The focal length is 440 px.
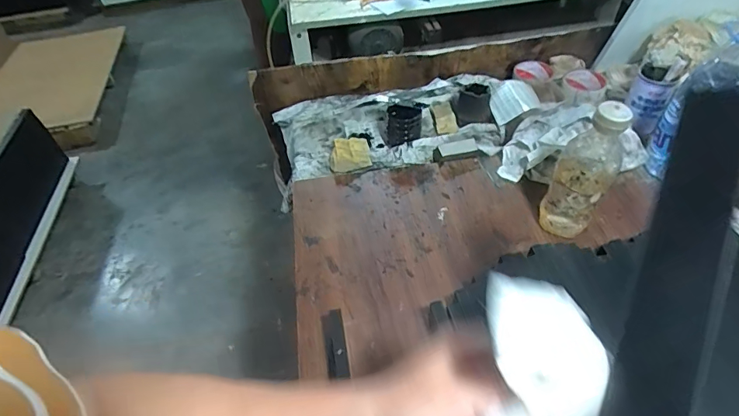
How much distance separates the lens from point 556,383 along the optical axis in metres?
0.259

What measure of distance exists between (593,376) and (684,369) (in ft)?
0.148

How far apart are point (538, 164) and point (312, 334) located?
0.439 meters

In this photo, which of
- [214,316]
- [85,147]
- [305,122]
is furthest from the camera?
[85,147]

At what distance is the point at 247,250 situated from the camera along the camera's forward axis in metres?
1.766

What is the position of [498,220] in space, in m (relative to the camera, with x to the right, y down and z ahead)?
(0.197, 0.020, 0.674)

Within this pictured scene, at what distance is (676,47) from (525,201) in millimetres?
392

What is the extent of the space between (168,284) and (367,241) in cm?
135.3

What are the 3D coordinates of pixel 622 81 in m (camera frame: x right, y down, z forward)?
(0.480, -0.240, 0.838)

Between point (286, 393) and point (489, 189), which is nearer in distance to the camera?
point (286, 393)

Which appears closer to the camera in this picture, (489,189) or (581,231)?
(581,231)

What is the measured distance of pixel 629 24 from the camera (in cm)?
82.1

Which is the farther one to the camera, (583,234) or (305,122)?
(305,122)

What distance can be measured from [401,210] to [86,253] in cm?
173.1

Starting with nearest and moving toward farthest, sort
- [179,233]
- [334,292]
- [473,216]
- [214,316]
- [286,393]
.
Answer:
[286,393] → [334,292] → [473,216] → [214,316] → [179,233]

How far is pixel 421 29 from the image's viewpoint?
1.183m

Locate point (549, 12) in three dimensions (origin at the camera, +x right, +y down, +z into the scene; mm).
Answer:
(613, -666, 1504)

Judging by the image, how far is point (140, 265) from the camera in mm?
1766

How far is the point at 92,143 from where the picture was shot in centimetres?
234.5

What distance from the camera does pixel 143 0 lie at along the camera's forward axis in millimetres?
2409

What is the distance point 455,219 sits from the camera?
26.85 inches

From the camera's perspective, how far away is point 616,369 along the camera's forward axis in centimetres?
25.4

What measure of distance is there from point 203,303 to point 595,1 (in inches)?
70.05
